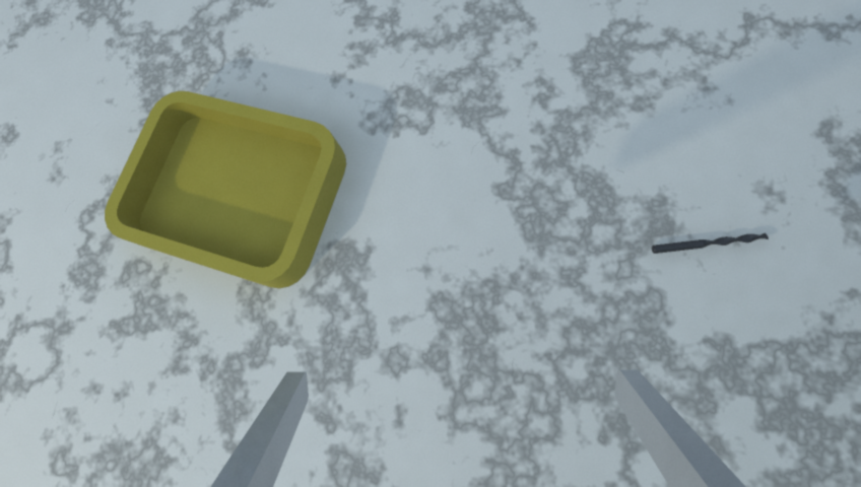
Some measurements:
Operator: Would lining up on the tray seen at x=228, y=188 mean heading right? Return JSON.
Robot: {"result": false}
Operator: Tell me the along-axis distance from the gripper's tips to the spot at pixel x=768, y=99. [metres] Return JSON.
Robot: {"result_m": 0.117}
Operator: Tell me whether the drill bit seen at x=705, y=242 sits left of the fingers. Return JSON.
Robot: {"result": false}
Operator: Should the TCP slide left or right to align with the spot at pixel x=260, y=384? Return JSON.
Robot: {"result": "left"}
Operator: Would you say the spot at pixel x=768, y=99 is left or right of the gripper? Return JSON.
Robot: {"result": "right"}
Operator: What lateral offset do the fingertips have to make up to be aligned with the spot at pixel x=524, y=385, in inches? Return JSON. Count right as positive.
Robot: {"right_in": 1.4}
